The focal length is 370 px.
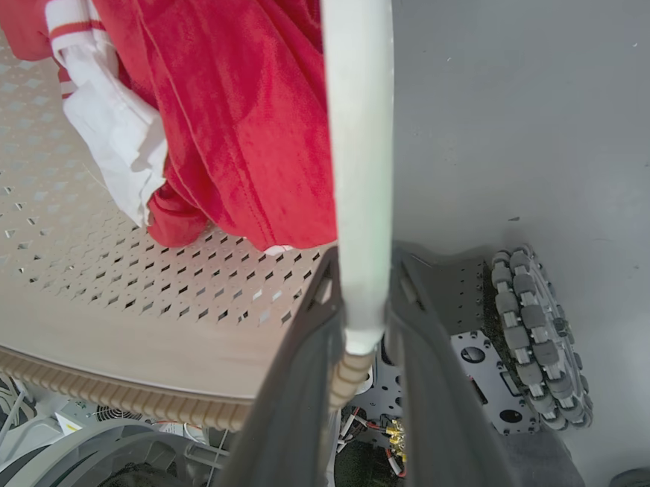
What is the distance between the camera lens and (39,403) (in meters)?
1.328

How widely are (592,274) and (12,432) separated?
169.0 centimetres

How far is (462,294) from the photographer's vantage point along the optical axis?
435 millimetres

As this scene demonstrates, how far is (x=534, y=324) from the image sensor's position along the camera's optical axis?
1.098ft

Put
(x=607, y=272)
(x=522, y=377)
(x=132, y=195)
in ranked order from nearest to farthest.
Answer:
(x=132, y=195) → (x=522, y=377) → (x=607, y=272)

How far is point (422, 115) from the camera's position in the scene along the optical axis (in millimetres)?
443

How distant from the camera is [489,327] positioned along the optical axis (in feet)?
1.214

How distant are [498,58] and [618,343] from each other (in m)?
0.441

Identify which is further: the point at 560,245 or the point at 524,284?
the point at 560,245

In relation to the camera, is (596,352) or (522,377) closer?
(522,377)

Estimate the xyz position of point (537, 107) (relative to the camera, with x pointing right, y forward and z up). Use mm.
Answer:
(240, 392, 154)

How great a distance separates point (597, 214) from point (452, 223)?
17.8cm

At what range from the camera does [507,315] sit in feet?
1.161

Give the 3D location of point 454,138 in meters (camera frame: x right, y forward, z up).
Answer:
(0.160, 0.442, 0.131)

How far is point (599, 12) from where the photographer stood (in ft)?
1.077

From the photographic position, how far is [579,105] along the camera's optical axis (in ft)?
1.231

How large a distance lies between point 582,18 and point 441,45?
14.1 cm

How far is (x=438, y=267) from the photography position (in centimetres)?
51.8

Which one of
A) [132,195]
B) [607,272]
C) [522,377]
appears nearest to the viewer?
[132,195]

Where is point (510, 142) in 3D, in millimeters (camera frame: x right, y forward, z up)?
(223, 421, 122)

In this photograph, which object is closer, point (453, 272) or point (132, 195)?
point (132, 195)

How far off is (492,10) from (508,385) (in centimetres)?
40.1

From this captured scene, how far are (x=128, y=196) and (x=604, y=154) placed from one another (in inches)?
18.55
